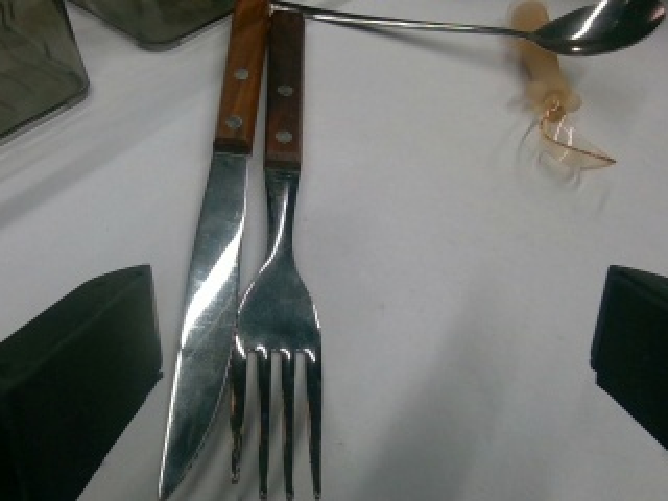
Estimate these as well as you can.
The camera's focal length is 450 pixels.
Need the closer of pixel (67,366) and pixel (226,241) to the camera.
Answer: pixel (67,366)
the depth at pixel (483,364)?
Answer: 13 centimetres
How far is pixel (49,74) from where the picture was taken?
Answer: 16 centimetres
